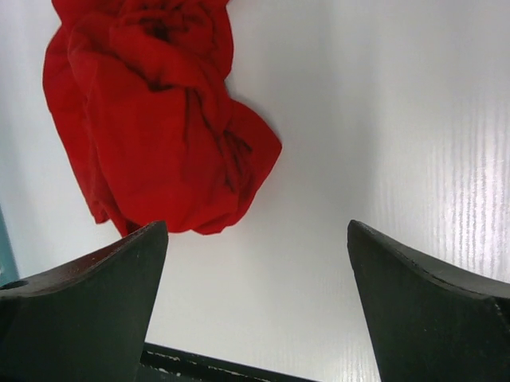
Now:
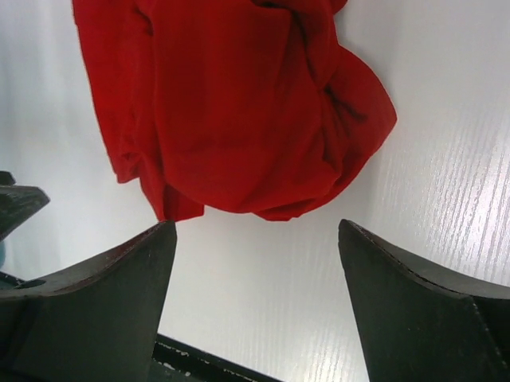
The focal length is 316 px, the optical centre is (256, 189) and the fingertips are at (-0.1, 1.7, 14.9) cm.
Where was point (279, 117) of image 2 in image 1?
[187, 161]
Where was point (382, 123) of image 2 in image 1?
[268, 152]
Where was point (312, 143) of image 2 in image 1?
[216, 175]
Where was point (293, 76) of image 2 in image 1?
[194, 131]
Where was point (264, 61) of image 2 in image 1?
[169, 125]
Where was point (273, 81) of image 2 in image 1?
[178, 137]
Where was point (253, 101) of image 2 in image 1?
[166, 153]
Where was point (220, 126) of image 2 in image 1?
[145, 175]
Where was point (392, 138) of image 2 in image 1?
[281, 161]
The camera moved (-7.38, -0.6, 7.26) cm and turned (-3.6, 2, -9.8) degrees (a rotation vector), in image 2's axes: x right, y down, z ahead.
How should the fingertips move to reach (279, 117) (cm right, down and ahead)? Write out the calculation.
Same point in image 1: (187, 161)
Lens distortion: small
Corrected for the turn = (187, 161) rotated by (3.6, -2, 9.8) degrees = (182, 128)
Parallax in x = 182 - 279 = -97 px
Pixels from centre = 182 - 256 = -74 px
Depth = (focal length * move right - pixels from centre * move ahead) / parallax = (316 * (-7.38) - (-74) * 7.26) / (-97) = (-2332.08 - (-537.24)) / (-97) = -1794.84 / (-97) = 18.5 cm
Right of the camera = (x - centre x) * depth / focal length = (279 - 256) * 18.5 / 316 = 1.3 cm
Down from the camera = (y - centre y) * depth / focal length = (117 - 189) * 18.5 / 316 = -4.2 cm
Offset = (right, down, depth) - fingertips = (1.3, -4.2, 18.5) - (-0.1, 1.7, 14.9) = (1.4, -5.9, 3.6) cm
Is that point where the fingertips would close? no
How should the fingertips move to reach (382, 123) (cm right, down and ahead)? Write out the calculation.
Same point in image 1: (268, 152)
Lens distortion: small
Corrected for the turn = (268, 152) rotated by (3.6, -2, 9.8) degrees = (265, 134)
Parallax in x = 265 - 382 = -117 px
Pixels from centre = 265 - 256 = 9 px
Depth = (focal length * move right - pixels from centre * move ahead) / parallax = (316 * (-7.38) - 9 * 7.26) / (-117) = (-2332.08 - 65.34) / (-117) = -2397.42 / (-117) = 20.5 cm
Right of the camera = (x - centre x) * depth / focal length = (382 - 256) * 20.5 / 316 = 8.2 cm
Down from the camera = (y - centre y) * depth / focal length = (123 - 189) * 20.5 / 316 = -4.3 cm
Offset = (right, down, depth) - fingertips = (8.2, -4.3, 20.5) - (-0.1, 1.7, 14.9) = (8.3, -6.0, 5.6) cm
Is that point where the fingertips would close? no
